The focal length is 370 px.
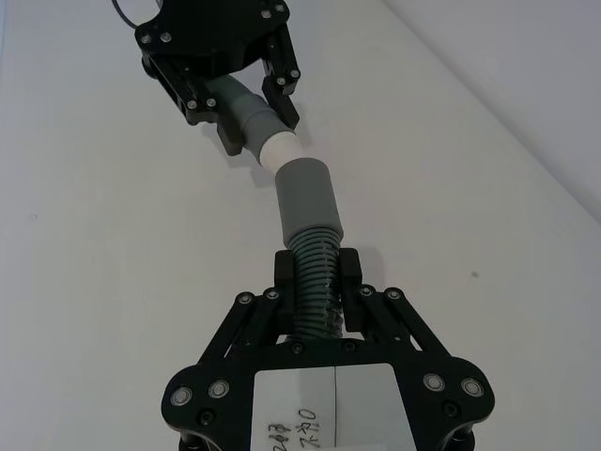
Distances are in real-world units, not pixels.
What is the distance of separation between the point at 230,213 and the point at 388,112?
19.0 centimetres

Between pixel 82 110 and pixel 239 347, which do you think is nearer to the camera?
pixel 239 347

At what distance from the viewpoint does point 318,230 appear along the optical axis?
0.569 feet

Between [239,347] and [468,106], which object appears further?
[468,106]

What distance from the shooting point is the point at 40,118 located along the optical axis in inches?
12.10

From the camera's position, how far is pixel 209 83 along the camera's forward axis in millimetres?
206

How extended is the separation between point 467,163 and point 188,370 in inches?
11.67

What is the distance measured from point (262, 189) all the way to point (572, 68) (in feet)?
0.959

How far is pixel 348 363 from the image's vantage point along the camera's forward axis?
0.113 m

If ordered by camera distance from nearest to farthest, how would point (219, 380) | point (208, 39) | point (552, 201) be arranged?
point (219, 380), point (208, 39), point (552, 201)

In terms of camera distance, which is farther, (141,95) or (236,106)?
(141,95)

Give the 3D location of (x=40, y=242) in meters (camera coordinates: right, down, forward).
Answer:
(-0.175, 0.012, 0.244)

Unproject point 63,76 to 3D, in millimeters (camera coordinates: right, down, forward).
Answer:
(-222, -139, 340)

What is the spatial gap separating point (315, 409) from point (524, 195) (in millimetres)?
290

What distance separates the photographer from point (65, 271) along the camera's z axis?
234 millimetres

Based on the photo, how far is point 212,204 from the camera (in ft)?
0.891

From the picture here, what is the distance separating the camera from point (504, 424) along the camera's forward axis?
0.695 ft

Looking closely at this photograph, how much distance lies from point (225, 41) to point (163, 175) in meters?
0.123

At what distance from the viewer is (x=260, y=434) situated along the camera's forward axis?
93 millimetres

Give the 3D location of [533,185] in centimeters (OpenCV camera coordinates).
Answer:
(20.1, -3.5, 31.7)

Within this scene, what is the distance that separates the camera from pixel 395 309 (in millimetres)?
146

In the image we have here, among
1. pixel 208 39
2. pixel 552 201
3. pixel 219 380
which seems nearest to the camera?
pixel 219 380

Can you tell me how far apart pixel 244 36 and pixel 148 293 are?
16.3 cm
